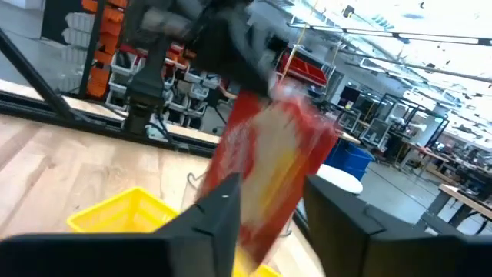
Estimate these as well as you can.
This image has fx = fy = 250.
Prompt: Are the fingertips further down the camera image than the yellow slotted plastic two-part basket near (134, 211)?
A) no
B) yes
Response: A

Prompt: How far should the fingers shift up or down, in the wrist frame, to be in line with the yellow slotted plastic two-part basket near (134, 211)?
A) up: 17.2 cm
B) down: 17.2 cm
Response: B

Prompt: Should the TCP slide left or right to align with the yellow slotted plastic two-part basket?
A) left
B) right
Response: A

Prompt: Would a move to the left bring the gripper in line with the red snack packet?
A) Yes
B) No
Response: B

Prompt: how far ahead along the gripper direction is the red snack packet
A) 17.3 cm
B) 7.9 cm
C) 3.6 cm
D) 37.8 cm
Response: B

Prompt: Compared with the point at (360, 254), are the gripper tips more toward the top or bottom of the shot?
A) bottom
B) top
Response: B

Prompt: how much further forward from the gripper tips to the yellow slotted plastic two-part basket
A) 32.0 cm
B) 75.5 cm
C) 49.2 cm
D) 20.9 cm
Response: D

